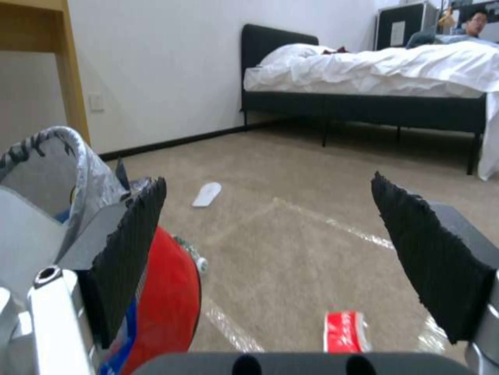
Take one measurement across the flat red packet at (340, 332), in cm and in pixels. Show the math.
Physical span ≈ 8.5 cm
Edge pixels: (323, 332), (364, 332)
Apparent span = 364 - 323 = 41 px
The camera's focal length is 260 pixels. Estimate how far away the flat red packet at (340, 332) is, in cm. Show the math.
Depth = focal length · physical span / apparent span = 260 · 8.5 / 41 = 53.9 cm
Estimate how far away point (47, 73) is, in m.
1.622
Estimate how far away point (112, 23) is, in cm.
181.2
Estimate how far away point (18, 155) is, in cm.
29.5
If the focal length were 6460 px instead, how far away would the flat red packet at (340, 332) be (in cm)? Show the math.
Depth = focal length · physical span / apparent span = 6460 · 8.5 / 41 = 1339.3 cm
